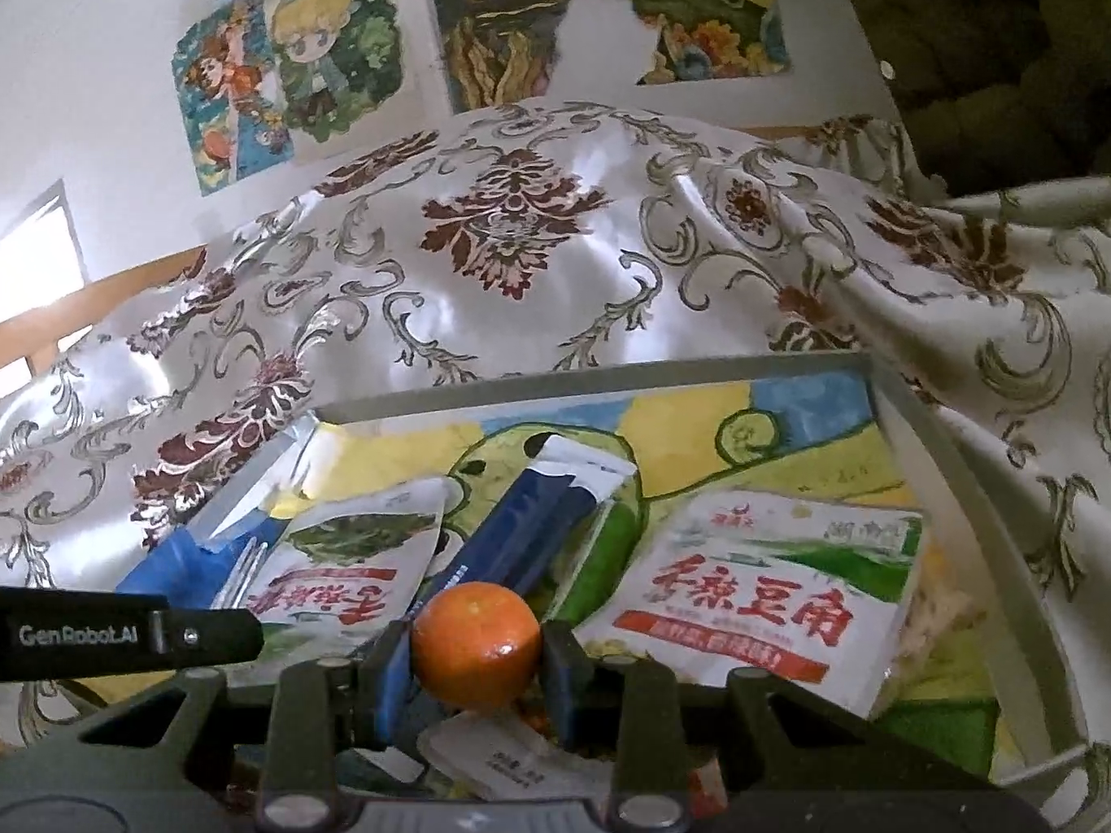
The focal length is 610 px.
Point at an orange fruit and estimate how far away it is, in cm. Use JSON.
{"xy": [477, 635], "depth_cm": 12.7}
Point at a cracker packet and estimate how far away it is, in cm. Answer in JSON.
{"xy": [794, 587], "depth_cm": 16.0}
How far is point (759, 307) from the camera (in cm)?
34.0
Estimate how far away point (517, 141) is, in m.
0.519
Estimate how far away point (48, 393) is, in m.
0.453
